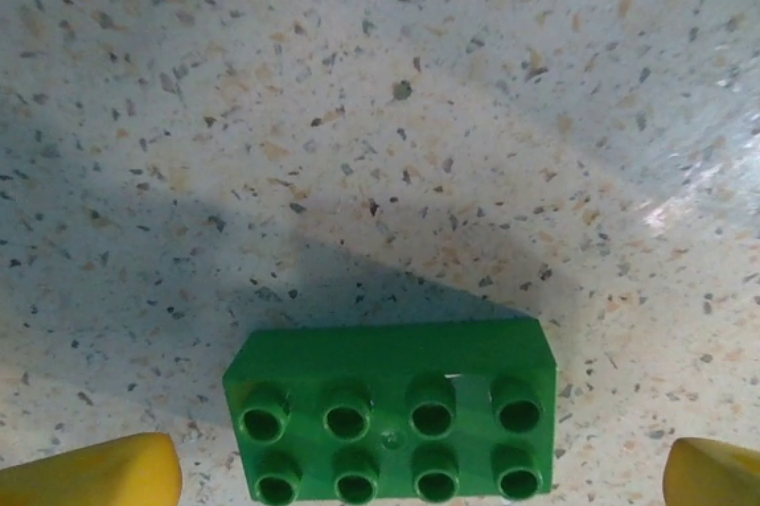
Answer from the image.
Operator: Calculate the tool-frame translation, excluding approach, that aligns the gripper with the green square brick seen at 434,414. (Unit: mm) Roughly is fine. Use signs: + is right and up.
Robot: [3, 6]
